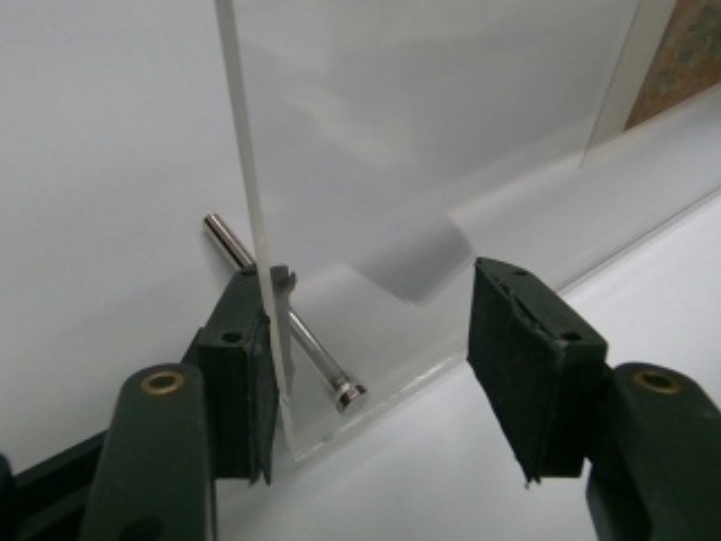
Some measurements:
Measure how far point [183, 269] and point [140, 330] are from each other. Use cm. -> 2.1 cm
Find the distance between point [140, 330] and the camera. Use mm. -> 122 mm
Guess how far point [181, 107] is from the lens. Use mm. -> 163 mm
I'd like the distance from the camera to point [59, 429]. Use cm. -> 10.6 cm
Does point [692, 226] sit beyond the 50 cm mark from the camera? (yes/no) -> no
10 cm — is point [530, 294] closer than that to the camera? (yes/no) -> yes
